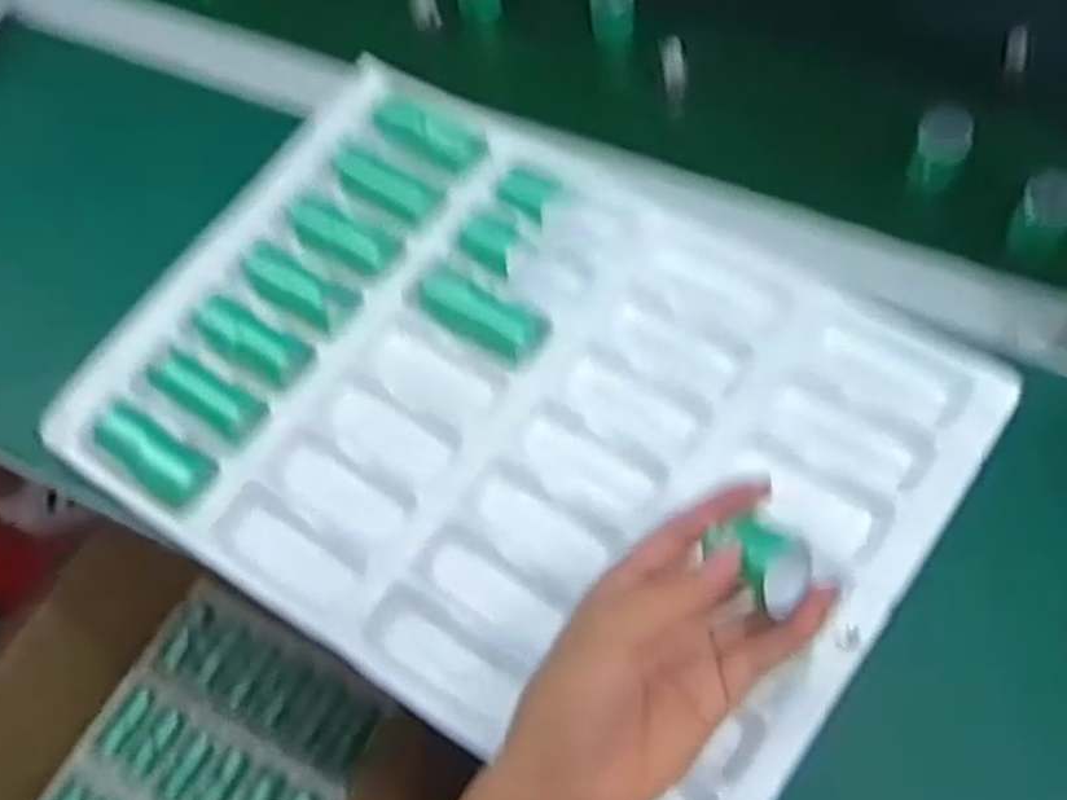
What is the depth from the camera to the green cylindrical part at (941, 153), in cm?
60.5
